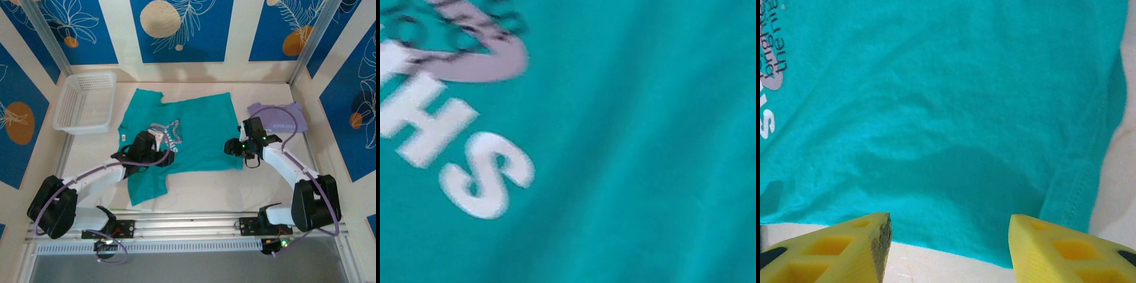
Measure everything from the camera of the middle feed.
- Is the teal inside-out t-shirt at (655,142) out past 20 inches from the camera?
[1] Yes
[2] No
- 2
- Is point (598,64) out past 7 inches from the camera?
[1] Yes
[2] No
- 1
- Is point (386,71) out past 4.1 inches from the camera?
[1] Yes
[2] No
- 1
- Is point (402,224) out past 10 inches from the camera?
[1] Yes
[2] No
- 2
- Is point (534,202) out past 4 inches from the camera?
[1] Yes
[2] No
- 1
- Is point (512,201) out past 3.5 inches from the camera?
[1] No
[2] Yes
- 2
